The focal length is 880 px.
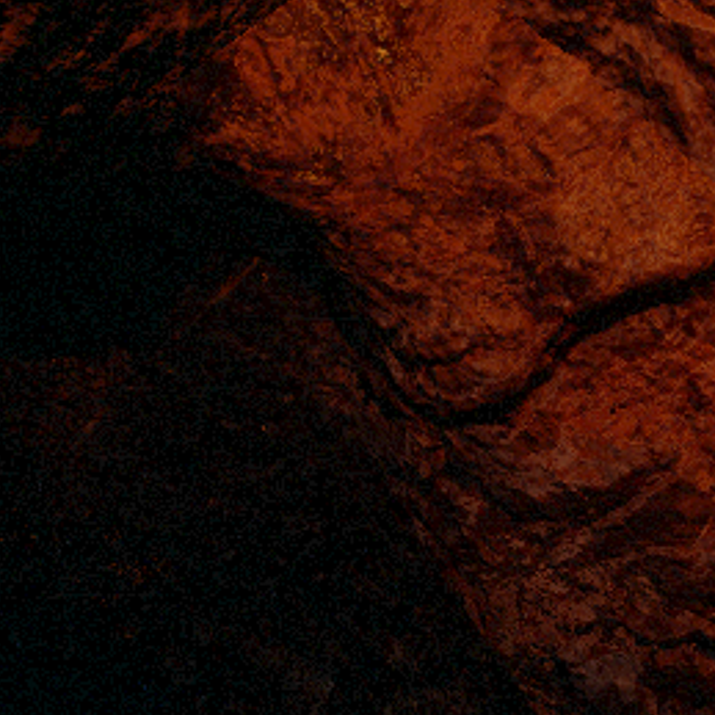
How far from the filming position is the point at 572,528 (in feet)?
7.15

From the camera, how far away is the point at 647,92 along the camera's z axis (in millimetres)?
1875

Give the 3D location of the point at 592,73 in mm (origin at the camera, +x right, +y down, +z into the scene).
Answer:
(560, -679, 2005)

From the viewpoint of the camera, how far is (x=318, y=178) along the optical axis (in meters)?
2.22

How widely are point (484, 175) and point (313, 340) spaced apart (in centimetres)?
88

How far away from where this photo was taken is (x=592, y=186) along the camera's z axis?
6.54ft

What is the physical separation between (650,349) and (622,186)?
1.26ft

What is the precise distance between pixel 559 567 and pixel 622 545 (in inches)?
9.2

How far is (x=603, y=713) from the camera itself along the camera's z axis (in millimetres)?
2286

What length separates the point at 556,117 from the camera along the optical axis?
2.06 metres

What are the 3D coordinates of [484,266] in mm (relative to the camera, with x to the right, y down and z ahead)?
(325, -229, 2181)

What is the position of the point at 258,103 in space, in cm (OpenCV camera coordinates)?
(-22, -62, 219)

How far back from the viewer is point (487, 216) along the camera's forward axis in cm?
218

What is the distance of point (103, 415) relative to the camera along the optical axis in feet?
10.4

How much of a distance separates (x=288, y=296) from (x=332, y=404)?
363 millimetres

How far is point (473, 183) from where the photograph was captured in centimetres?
220
